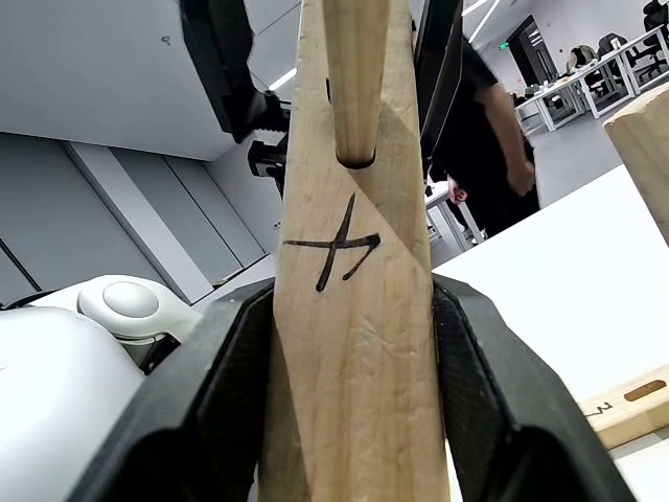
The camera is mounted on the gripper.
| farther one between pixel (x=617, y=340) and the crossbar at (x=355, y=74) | pixel (x=617, y=340) |
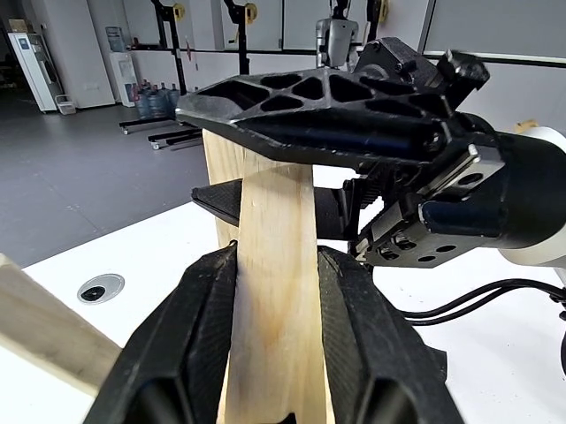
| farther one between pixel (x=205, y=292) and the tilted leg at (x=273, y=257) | the tilted leg at (x=273, y=257) |
